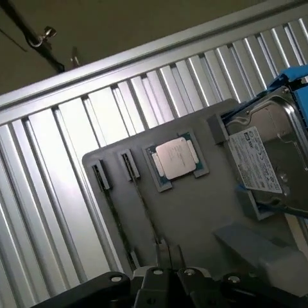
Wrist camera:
Prompt: Which is closer to where the photo was taken from, the silver hard drive located at 277,164 or the processor located at 174,157?
Response: silver hard drive

Prompt: Work out how far the surface at 82,56 is from the camera's viewpoint. Measure in centimeters. Number only.
Response: 121.5

Prompt: Which one is closer to the lens, the surface at 157,182 or the surface at 235,255, in this image?
Response: surface at 235,255

Prompt: Depth check: which is nearer the camera, the surface at 110,212 or the surface at 287,90?
Response: surface at 287,90

Prompt: What's the distance to the surface at 299,276 from the camera position (centimeters)? Number only.
Response: 16.9

